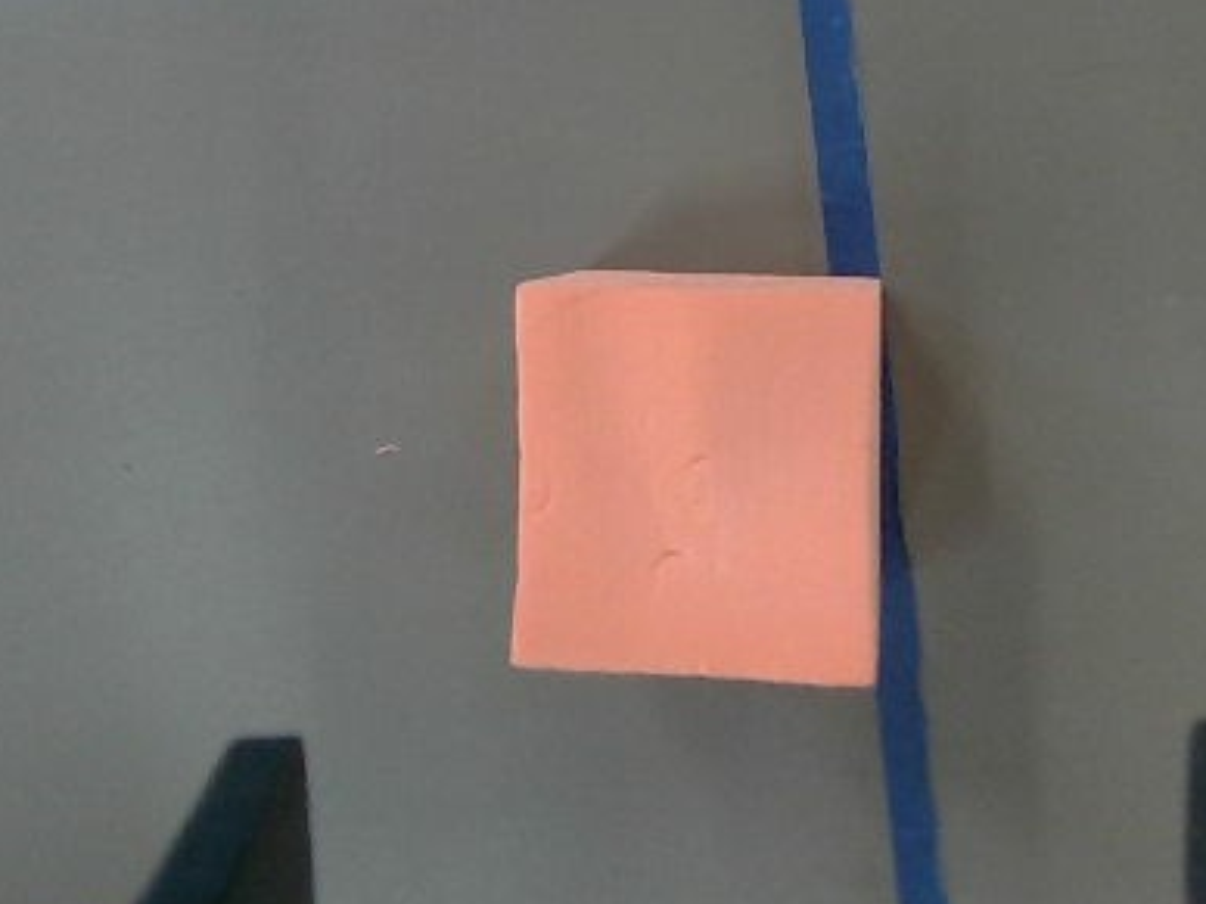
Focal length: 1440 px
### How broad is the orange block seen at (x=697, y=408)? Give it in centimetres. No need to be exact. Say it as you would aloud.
six centimetres

